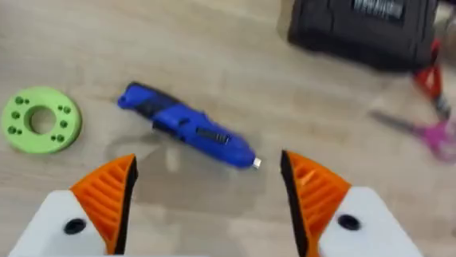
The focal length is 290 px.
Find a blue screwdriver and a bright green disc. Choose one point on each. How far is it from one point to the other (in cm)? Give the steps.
Blue screwdriver: at (186, 123), depth ≈ 38.6 cm
Bright green disc: at (37, 98), depth ≈ 36.8 cm
Gap in the image plane ≈ 19.0 cm
Depth gap = 38.6 − 36.8 = 1.8 cm
Straight-line distance = √(gap in the image plane² + depth gap²) = √(19.0² + 1.8²) = 19.1 cm
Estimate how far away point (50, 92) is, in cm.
37.2
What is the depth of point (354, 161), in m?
0.48
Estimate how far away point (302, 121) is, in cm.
46.7
